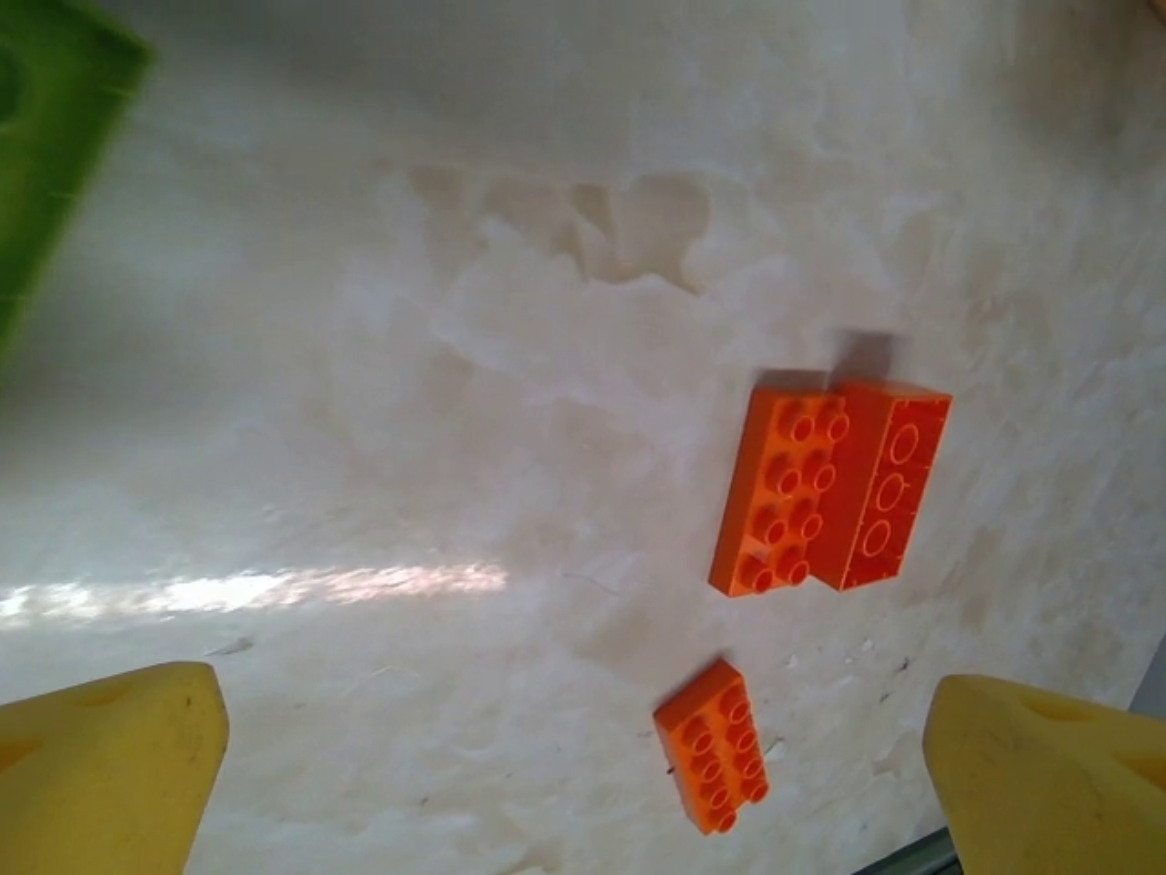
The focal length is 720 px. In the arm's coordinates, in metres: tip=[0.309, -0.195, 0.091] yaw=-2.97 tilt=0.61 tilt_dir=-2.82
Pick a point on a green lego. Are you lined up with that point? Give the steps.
Green lego: at (46, 146)
Spot straight below the gripper: (372, 496)
Gap right in the image: about -0.044 m
Gap up in the image: about 0.069 m
Image right, in the arm's axes = (cos(yaw), sin(yaw)) = (cos(-2.97), sin(-2.97)) = (-0.985, -0.171)
Image up, in the arm's axes = (-sin(yaw), cos(yaw)) = (0.171, -0.985)
Move = gap right * image right + gap up * image up = -0.044 * (-0.985, -0.171) + 0.069 * (0.171, -0.985) = (0.055, -0.060) m
New position = tip + move = (0.309, -0.195) + (0.055, -0.060) = (0.364, -0.255) m
Length of the move = sqrt(0.055^2 + (-0.060)^2) = 0.081 m
Lined up (within 0.02 m)? 0.081 >= 0.02, so no
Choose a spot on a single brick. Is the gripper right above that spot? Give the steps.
Single brick: at (715, 744)
Spot straight below the gripper: (372, 496)
Gap right in the image: about 0.101 m
Gap up in the image: about -0.113 m
Image right, in the arm's axes = (cos(yaw), sin(yaw)) = (cos(-2.97), sin(-2.97)) = (-0.985, -0.171)
Image up, in the arm's axes = (-sin(yaw), cos(yaw)) = (0.171, -0.985)
Move = gap right * image right + gap up * image up = 0.101 * (-0.985, -0.171) + (-0.113) * (0.171, -0.985) = (-0.119, 0.094) m
New position = tip + move = (0.309, -0.195) + (-0.119, 0.094) = (0.190, -0.101) m
Length of the move = sqrt((-0.119)^2 + 0.094^2) = 0.152 m
Lined up (within 0.02 m)? 0.152 >= 0.02, so no
